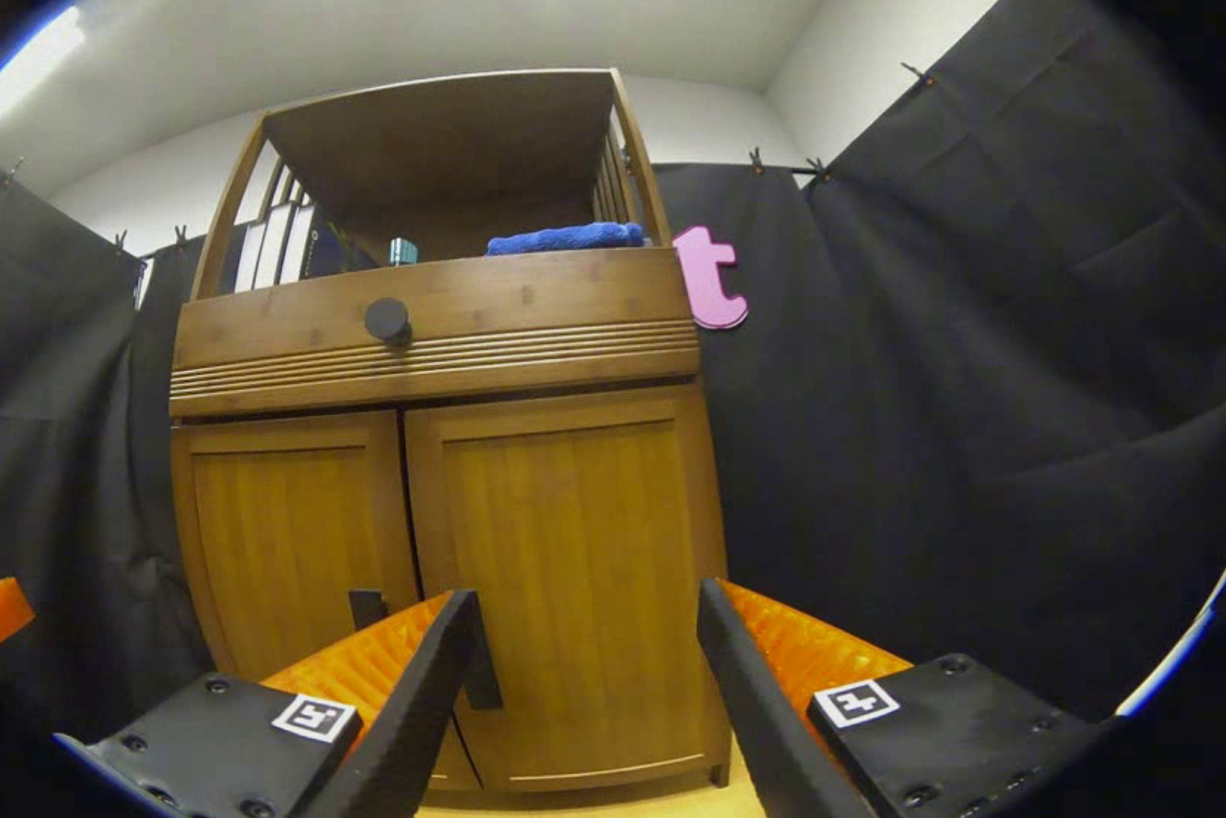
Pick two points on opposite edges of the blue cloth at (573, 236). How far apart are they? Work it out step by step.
Real span ≈ 17.6 cm
Edge pixels: (489, 242), (643, 232)
Span in the image = sqrt((643 - 489)^2 + (242 - 232)^2) = 154 px
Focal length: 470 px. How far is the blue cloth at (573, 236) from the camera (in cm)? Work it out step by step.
Depth = focal length * real span / span in the image = 470 * 17.6 / 154 = 53.7 cm
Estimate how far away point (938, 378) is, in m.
0.786
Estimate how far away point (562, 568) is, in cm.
39.7
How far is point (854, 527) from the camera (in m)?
0.973
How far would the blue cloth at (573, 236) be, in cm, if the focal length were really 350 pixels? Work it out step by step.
Depth = focal length * real span / span in the image = 350 * 17.6 / 154 = 40.0 cm
